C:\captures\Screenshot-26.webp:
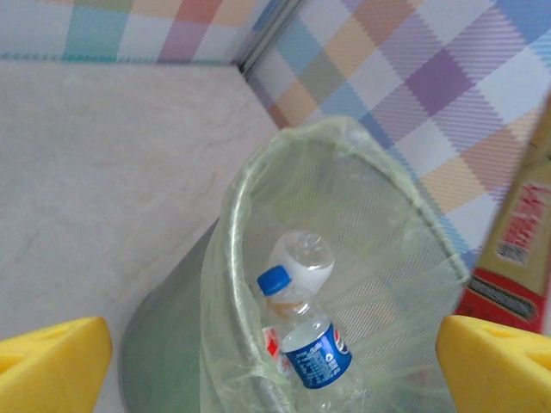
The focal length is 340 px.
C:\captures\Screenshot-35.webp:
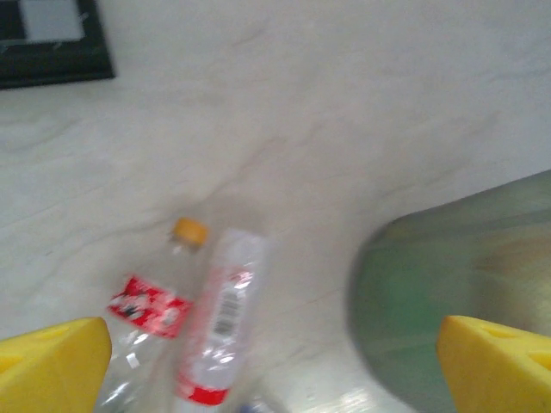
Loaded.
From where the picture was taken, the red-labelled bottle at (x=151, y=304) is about 25.5 cm away.
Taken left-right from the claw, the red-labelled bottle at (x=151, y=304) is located 9.1 cm left.
